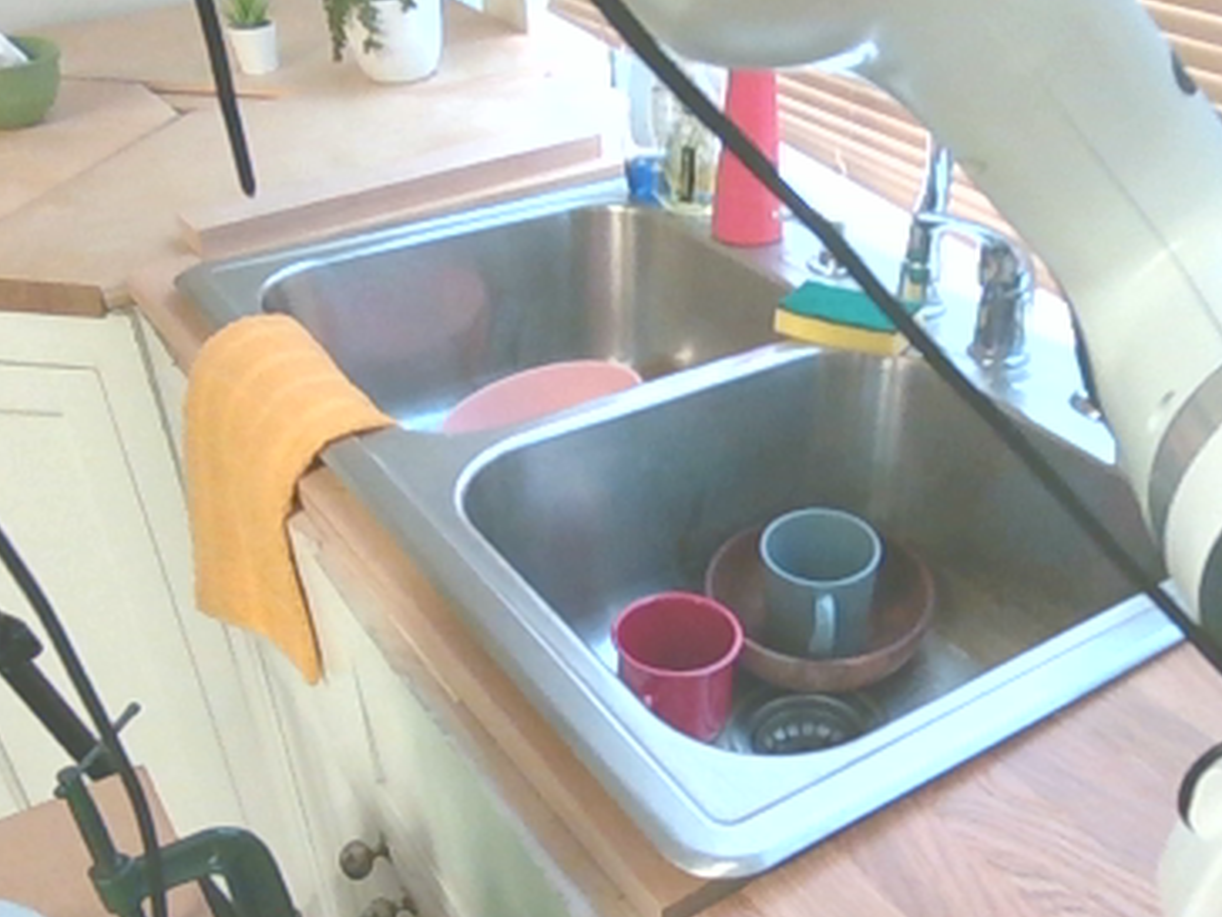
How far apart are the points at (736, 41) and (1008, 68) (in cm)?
11.9
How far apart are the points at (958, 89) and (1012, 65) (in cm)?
1.4
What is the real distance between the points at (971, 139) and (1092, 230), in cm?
4.7
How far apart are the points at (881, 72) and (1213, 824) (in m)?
0.244
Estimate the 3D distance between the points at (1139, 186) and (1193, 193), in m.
0.017
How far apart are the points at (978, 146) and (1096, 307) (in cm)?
6.6
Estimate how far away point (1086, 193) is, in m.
0.363
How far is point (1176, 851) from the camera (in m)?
0.431
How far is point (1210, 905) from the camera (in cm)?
41.5
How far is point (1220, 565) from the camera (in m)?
0.308
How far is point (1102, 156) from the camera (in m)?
0.356
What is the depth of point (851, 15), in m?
0.241
